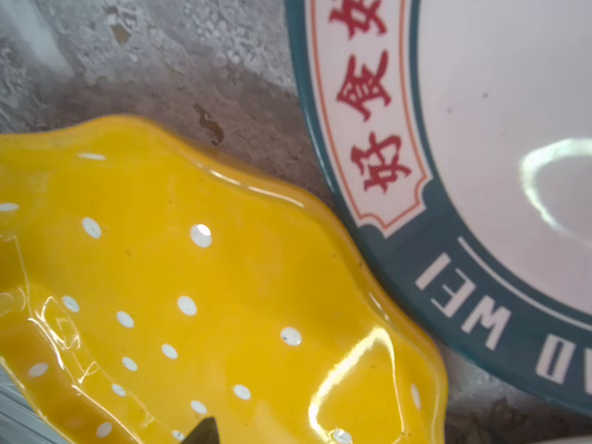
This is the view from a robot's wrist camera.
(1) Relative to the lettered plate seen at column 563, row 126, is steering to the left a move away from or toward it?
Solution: Away from.
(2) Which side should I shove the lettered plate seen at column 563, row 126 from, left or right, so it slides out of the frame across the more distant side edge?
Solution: Right.
